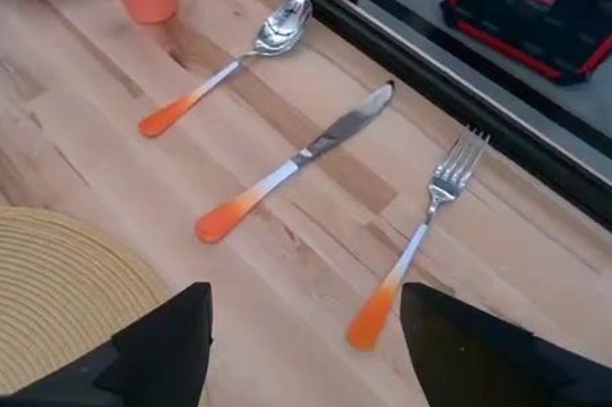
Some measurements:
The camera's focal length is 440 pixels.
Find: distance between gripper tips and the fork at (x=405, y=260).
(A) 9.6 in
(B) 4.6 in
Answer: (A)
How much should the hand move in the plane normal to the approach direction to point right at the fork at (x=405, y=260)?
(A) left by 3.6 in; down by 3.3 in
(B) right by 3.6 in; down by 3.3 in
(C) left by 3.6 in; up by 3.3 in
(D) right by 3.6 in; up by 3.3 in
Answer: (B)
